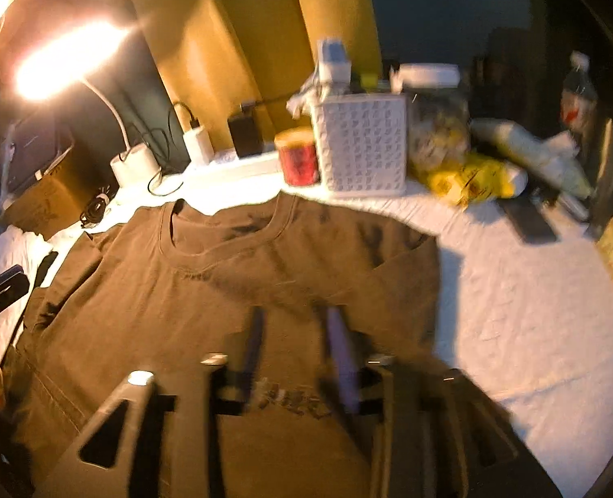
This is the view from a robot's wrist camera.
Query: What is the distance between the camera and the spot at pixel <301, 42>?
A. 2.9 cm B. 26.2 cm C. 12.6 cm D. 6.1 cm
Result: B
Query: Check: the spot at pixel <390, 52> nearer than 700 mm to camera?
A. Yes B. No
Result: A
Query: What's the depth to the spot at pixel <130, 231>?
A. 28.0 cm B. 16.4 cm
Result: A
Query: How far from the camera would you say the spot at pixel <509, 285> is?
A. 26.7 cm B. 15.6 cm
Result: B
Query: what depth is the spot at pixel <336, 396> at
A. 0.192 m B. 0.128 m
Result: B
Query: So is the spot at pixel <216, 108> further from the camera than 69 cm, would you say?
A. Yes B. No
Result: B
